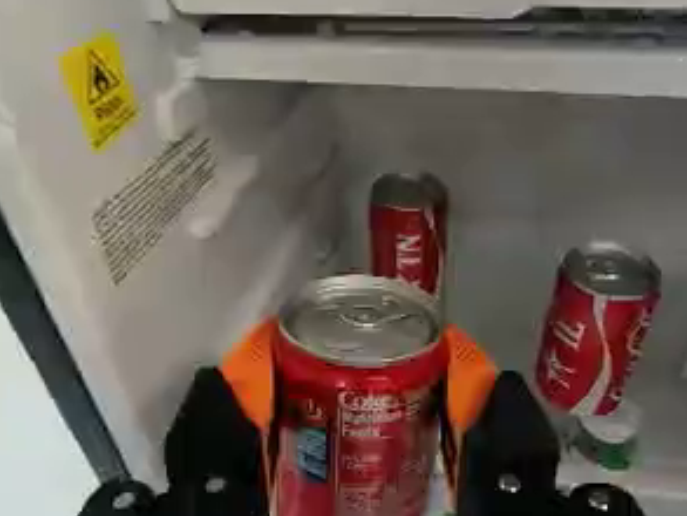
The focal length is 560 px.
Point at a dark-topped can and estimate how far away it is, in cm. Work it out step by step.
Position in the image: (608, 287)
Edges: (566, 412), (621, 245)
Apparent span = √((621 − 566)² + (412 − 245)²) = 176 px
Physical span ≈ 11.1 cm
Depth = focal length × physical span / apparent span = 560 × 11.1 / 176 = 35.3 cm
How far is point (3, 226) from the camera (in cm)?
17.5
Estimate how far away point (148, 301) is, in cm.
23.2
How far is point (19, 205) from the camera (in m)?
0.170
